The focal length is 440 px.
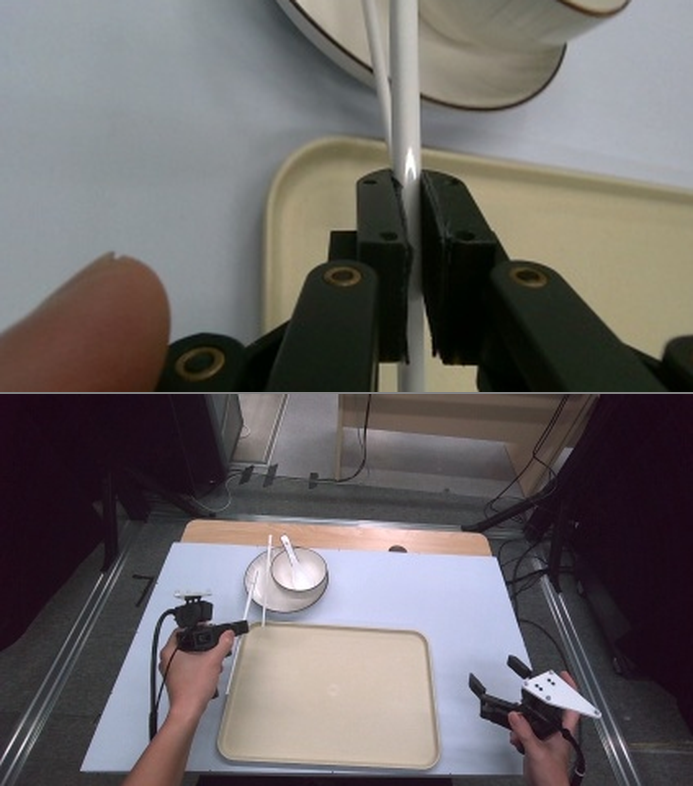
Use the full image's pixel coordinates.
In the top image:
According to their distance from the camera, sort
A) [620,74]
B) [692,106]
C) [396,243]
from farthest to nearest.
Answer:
[692,106] → [620,74] → [396,243]

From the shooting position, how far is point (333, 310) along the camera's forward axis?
65 millimetres

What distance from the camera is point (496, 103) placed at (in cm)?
20.1

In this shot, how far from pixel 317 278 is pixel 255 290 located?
0.093 m

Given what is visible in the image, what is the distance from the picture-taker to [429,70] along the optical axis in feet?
0.719

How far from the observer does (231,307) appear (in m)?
0.154

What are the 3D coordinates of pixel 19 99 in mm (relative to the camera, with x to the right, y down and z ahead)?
(-107, -32, 148)

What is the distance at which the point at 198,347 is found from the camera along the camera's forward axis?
64 mm

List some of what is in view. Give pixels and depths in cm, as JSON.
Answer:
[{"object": "tray", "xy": [623, 264], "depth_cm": 24.1}, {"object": "bowl", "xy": [526, 5], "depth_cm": 16.6}]

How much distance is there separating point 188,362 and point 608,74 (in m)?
0.328

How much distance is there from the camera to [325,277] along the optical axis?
0.073 m

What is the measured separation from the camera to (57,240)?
0.461ft

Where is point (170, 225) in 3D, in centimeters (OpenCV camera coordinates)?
(-6.1, 1.0, 15.5)

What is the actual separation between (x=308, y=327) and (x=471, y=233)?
3.6cm

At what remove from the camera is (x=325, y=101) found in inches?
7.69

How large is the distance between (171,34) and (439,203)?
13.9 centimetres

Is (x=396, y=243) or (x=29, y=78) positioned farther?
(x=29, y=78)
